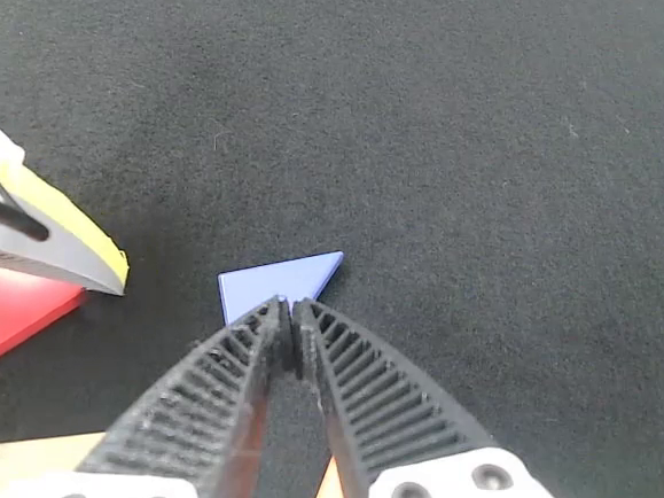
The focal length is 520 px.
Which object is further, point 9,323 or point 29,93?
point 29,93

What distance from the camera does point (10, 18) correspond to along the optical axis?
0.246 meters

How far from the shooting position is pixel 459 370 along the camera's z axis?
0.622 ft

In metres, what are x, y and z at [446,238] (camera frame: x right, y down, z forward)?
(0.047, -0.004, 0.212)

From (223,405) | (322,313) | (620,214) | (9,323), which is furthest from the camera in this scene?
(620,214)

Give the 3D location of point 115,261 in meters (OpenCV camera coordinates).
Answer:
(-0.074, 0.004, 0.178)

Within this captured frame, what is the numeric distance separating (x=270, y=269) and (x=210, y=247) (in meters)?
0.027

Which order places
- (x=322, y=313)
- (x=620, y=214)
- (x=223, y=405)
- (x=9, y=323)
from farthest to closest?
(x=620, y=214) → (x=9, y=323) → (x=322, y=313) → (x=223, y=405)

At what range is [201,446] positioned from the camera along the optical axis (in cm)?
8.7

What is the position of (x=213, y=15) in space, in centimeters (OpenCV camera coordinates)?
(-5.8, -11.5, 25.6)

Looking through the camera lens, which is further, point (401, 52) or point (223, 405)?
point (401, 52)

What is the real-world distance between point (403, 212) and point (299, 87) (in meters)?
0.078

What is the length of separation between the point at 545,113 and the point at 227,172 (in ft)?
0.489

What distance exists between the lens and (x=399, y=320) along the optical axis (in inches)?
7.71

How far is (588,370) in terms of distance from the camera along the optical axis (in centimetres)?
19.3

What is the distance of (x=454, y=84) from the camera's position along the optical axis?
0.813 feet

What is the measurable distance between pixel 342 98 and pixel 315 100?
0.040 ft

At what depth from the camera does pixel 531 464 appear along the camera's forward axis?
0.583ft

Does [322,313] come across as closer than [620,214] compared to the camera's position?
Yes

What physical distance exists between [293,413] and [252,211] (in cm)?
8.0

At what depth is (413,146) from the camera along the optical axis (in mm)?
230

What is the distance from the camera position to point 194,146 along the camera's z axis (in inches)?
8.76

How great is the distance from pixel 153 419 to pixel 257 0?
23.0cm
